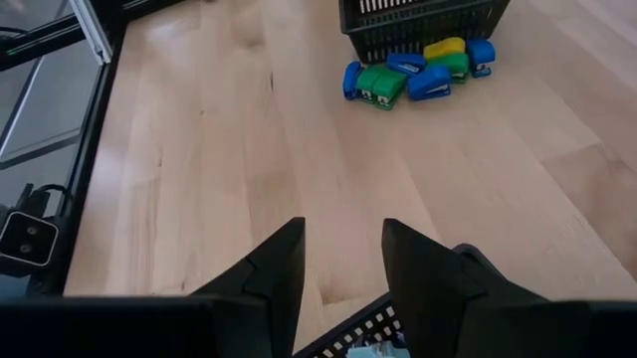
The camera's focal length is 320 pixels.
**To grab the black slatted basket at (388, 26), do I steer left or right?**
right

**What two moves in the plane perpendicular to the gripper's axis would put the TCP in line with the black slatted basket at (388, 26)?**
right: 5.6 centimeters, then up: 8.3 centimeters

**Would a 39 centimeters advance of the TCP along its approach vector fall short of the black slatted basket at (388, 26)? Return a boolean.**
false

